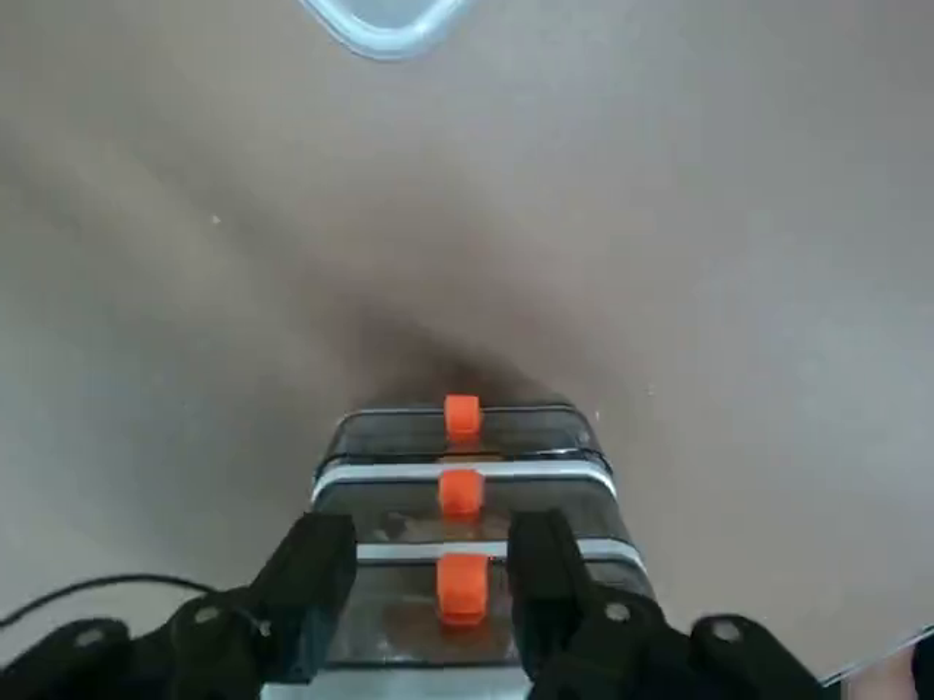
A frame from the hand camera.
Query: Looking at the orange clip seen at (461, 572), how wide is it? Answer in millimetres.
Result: 15 mm
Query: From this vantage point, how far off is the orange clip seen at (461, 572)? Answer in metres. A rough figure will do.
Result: 0.17 m
